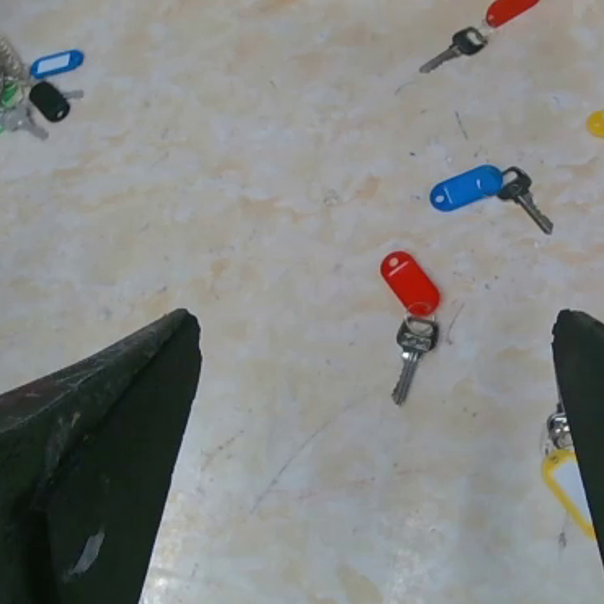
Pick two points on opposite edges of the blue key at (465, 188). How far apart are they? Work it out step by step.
Real size ≈ 4.8 cm
Edge pixels: (432, 201), (502, 175)
Size in the image = √((502 − 432)² + (201 − 175)²) = 75 px
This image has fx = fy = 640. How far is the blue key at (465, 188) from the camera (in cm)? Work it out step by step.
Depth = focal length × real size / size in the image = 640 × 4.8 / 75 = 41.0 cm
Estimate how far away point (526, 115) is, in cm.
43.0
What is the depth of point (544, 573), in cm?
31.2
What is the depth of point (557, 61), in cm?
44.5
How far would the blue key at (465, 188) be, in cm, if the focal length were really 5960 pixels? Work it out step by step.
Depth = focal length × real size / size in the image = 5960 × 4.8 / 75 = 381.4 cm
